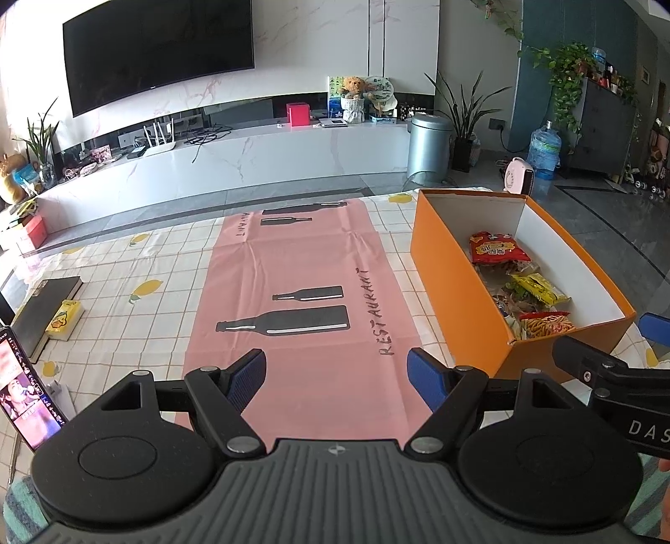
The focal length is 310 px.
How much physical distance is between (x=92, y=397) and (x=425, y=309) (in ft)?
1.523

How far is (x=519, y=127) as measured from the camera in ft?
6.598

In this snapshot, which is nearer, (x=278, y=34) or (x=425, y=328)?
(x=425, y=328)

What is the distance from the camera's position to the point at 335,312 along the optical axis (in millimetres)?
411

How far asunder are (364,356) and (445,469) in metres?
0.307

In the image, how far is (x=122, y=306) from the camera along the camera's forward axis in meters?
0.413

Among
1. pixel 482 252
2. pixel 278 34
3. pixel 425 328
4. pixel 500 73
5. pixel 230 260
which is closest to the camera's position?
pixel 425 328

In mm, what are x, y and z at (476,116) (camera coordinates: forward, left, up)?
(1679, -898, 1053)

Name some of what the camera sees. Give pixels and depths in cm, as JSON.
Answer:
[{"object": "tabletop", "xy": [125, 268], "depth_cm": 48.8}]

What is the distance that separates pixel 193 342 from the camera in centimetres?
36.8

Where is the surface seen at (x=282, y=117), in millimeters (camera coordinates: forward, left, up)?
(1761, 345, 1020)

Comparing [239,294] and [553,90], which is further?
[553,90]

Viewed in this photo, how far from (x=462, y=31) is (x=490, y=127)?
0.807m

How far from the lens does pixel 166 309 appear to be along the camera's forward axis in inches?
16.25

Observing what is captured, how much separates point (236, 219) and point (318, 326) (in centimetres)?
32.9

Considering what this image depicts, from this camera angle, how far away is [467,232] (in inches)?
19.44

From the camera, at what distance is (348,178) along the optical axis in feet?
5.813

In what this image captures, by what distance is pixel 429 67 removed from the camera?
164.3cm
